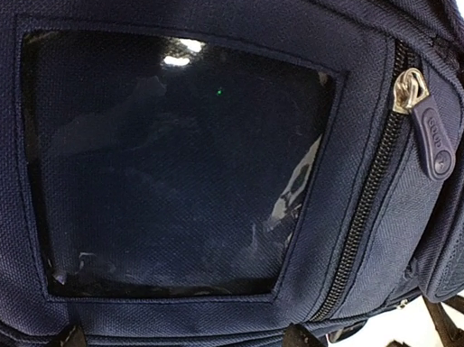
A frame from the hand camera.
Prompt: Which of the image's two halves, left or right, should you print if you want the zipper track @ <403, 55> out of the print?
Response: left

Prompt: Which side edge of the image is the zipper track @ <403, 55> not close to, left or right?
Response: left

